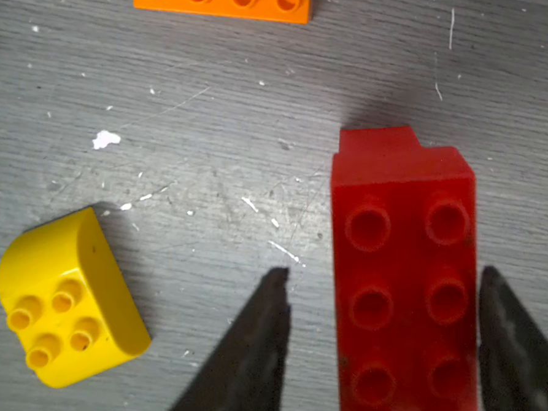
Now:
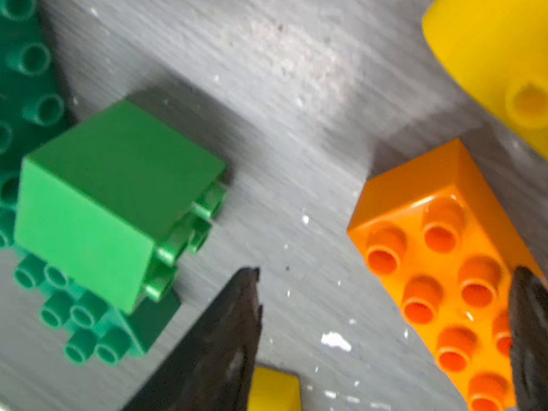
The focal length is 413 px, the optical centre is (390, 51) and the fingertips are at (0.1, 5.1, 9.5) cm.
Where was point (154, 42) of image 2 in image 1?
out of view
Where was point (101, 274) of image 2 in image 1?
out of view
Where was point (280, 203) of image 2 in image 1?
[10, 25]
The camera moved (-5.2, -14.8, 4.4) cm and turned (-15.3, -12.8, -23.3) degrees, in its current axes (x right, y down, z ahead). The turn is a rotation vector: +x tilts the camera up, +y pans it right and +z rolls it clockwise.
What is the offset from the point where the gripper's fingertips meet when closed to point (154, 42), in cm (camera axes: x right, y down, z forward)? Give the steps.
Match in image 1: out of view, so can't triangulate
Depth ~ 12.0 cm
Right of the camera = (x - centre x) * depth / focal length = (154 - 390) * 12.0 / 413 = -6.9 cm
Down from the camera = (y - centre y) * depth / focal length = (42 - 51) * 12.0 / 413 = -0.3 cm
From the fingertips = (right, down, depth) - fingertips = (-6.9, -0.3, 12.0) - (0.1, 5.1, 9.5) = (-7.0, -5.4, 2.5) cm
Would closing now pinch that exact spot? no
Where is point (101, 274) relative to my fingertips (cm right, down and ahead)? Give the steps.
Match in image 1: out of view, so can't triangulate
Depth ~ 10.9 cm
Right of the camera ~ -7.6 cm
Down from the camera ~ 5.5 cm
From the fingertips = (right, down, depth) - fingertips = (-7.6, 5.5, 10.9) - (0.1, 5.1, 9.5) = (-7.7, 0.4, 1.4) cm
Would closing now pinch that exact spot? no
